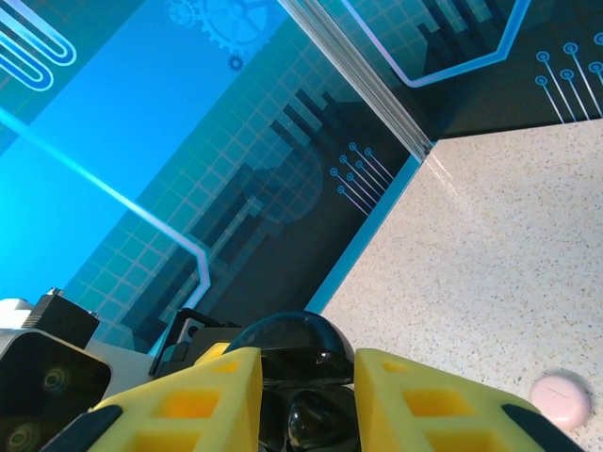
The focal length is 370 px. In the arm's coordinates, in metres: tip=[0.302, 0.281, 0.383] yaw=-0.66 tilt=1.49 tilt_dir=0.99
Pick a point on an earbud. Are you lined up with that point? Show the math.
Earbud: at (316, 421)
Where the gripper would land if it went straight down: (308, 366)
Gap right in the picture ≈ -0.003 m
Gap up in the picture ≈ -0.010 m
Picture right, in the arm's axes = (cos(yaw), sin(yaw)) = (cos(-0.66), sin(-0.66)) = (0.790, -0.613)
Picture up, in the arm's axes = (-sin(yaw), cos(yaw)) = (0.613, 0.790)
Move = gap right · picture right + gap up · picture up = -0.003 · (0.790, -0.613) + (-0.010) · (0.613, 0.790) = (-0.009, -0.006) m
Goal = tip + move = (0.302, 0.281) + (-0.009, -0.006) = (0.293, 0.275) m
Length of the move = √((-0.009)² + (-0.006)²) = 0.011 m
Lined up (within 0.02 m)? 0.011 < 0.02, so yes
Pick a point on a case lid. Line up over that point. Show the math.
Case lid: at (283, 337)
Where the gripper would land if it went straight down: (308, 366)
Gap right in the picture ≈ -0.003 m
Gap up in the picture ≈ 0.008 m
Picture right, in the arm's axes = (cos(yaw), sin(yaw)) = (cos(-0.66), sin(-0.66)) = (0.790, -0.613)
Picture up, in the arm's axes = (-sin(yaw), cos(yaw)) = (0.613, 0.790)
Move = gap right · picture right + gap up · picture up = -0.003 · (0.790, -0.613) + 0.008 · (0.613, 0.790) = (0.003, 0.008) m
Goal = tip + move = (0.302, 0.281) + (0.003, 0.008) = (0.305, 0.289) m
Length of the move = √(0.003² + 0.008²) = 0.009 m
Already lined up (within 0.02 m)? 0.009 < 0.02, so yes
